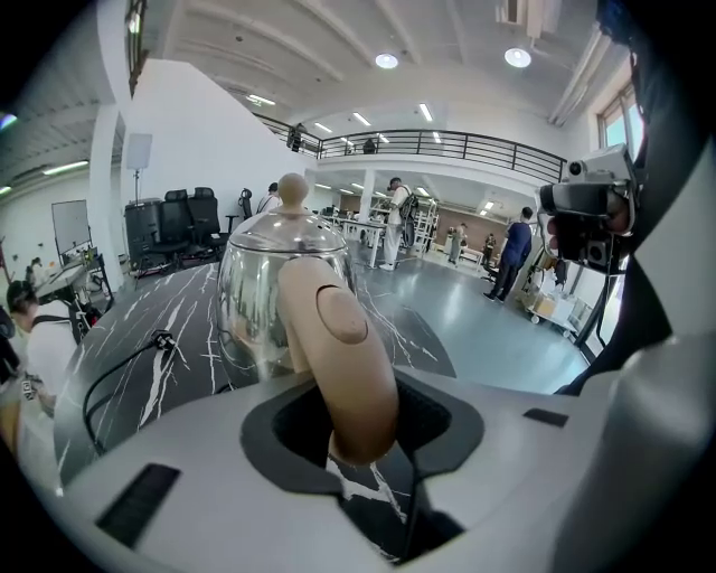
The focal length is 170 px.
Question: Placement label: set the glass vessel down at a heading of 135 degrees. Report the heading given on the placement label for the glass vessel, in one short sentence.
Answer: The label gives a heading of 135 degrees.

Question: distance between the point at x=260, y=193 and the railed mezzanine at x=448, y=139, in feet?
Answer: 15.8

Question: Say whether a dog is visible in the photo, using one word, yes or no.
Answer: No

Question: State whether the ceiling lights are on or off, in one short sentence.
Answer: The ceiling lights are on.

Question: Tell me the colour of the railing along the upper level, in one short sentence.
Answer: The railing is black.

